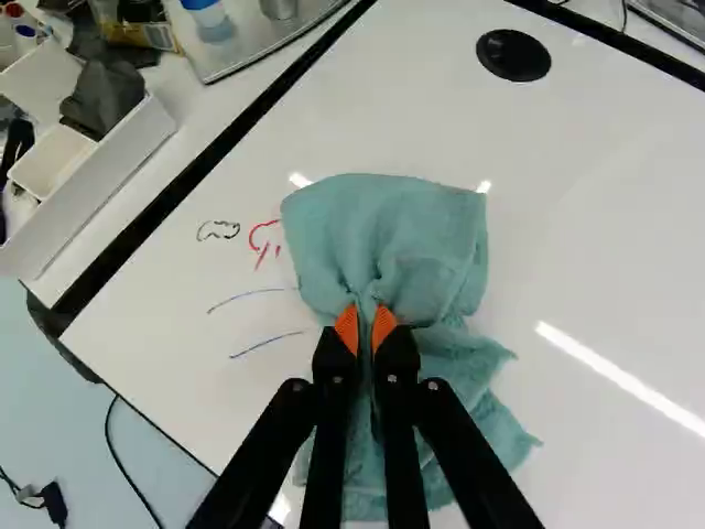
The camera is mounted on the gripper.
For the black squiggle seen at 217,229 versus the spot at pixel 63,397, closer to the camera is the black squiggle seen at 217,229.
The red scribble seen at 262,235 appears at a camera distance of 23.4 centimeters.
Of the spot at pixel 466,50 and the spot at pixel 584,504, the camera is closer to the spot at pixel 584,504.
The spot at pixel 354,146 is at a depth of 26.5 centimeters.
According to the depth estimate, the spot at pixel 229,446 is 18.5 centimeters from the camera.
